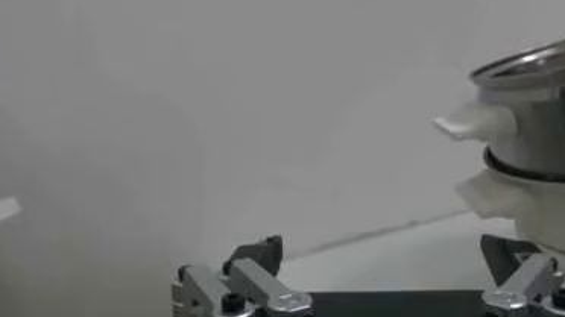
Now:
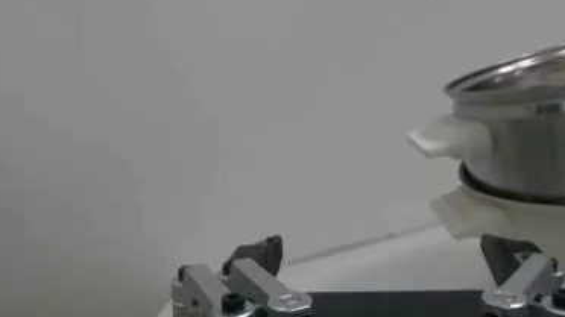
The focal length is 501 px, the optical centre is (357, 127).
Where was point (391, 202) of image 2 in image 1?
[413, 191]
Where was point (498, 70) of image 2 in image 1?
[522, 59]
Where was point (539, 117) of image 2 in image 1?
[562, 100]
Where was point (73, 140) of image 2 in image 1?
[108, 130]
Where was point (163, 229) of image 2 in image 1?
[193, 217]
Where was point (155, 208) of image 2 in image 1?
[185, 196]
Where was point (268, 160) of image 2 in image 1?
[293, 149]
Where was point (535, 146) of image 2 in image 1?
[558, 127]
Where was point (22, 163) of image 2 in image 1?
[59, 152]
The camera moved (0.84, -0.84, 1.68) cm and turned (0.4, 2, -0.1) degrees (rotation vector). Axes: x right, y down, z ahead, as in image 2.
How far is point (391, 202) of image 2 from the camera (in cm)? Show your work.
Match in image 1: (413, 191)
Lens distortion: small
Corrected for the turn = (413, 191) rotated by (-0.4, -2, 0.1) degrees = (395, 194)
Shift in y = 194 - 202 = -8 px, too small to triangulate
Depth: about 71.7 cm
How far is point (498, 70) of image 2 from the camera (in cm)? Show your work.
Match in image 1: (522, 59)
Lens distortion: small
Corrected for the turn = (522, 59) rotated by (-0.4, -2, 0.1) degrees = (503, 64)
Shift in y = 64 - 70 = -6 px, too small to triangulate
Depth: about 47.3 cm
